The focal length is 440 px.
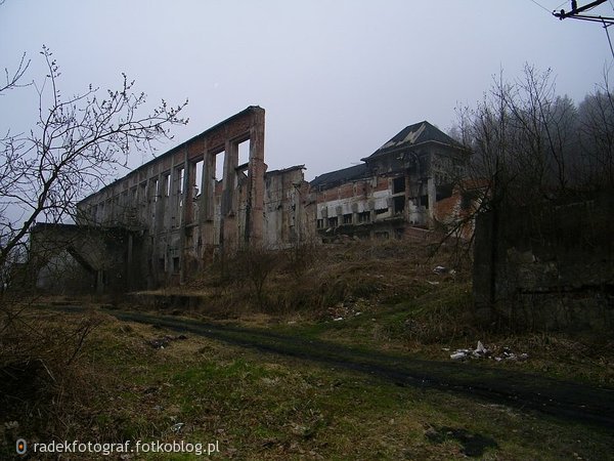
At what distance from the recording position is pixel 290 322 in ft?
38.5

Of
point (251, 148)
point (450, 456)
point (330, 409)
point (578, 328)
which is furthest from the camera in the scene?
point (251, 148)

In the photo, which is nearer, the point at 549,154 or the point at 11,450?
the point at 11,450

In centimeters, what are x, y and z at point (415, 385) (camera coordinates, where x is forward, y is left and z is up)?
(532, -131, -186)

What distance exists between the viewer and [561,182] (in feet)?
26.1

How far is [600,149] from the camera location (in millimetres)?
7699

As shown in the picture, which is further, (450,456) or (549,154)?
(549,154)

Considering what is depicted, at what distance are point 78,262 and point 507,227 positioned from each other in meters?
7.28

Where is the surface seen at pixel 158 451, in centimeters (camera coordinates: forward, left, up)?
(345, 116, -172)

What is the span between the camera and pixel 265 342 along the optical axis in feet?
28.4

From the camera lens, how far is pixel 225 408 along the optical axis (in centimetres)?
436

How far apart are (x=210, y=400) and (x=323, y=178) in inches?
1758

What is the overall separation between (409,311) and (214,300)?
26.8 feet

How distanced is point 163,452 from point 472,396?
3.26m

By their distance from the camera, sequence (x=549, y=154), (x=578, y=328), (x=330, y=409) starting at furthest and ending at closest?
(x=549, y=154) > (x=578, y=328) > (x=330, y=409)

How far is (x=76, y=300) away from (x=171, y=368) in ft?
62.5

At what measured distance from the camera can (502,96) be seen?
30.5 ft

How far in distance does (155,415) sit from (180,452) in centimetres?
77

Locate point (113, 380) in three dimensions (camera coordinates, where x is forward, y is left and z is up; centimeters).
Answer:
(489, 214, -166)

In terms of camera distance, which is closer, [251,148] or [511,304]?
[511,304]

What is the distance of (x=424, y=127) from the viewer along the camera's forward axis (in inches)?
1625

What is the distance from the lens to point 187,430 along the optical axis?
3.84m

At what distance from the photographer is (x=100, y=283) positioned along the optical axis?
28.0 metres
